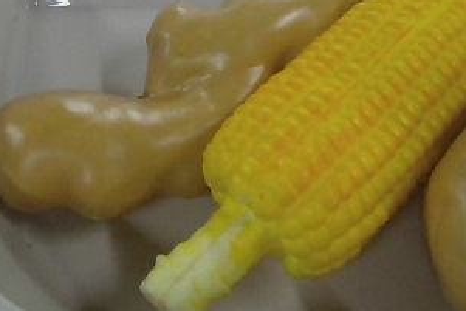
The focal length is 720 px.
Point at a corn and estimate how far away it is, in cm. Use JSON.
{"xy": [319, 157], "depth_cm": 18.1}
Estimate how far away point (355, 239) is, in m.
0.184
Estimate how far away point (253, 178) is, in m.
0.178
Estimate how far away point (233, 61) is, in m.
0.213
